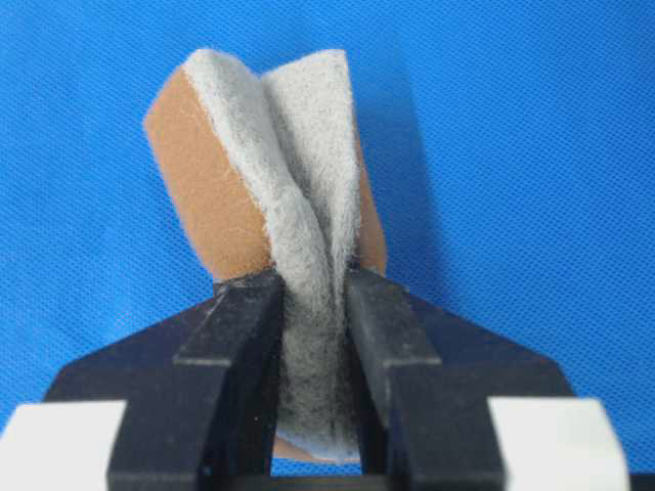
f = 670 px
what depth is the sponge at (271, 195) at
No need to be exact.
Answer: 0.15 meters
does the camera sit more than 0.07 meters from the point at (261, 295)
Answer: yes
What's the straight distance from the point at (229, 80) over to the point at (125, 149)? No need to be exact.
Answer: 0.05 meters
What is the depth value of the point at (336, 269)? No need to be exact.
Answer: 0.15 meters
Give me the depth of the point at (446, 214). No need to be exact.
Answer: 0.19 meters
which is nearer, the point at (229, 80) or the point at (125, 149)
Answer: the point at (229, 80)
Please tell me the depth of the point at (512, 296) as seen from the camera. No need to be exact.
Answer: 0.18 meters
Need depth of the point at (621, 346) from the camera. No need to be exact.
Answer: 0.18 meters
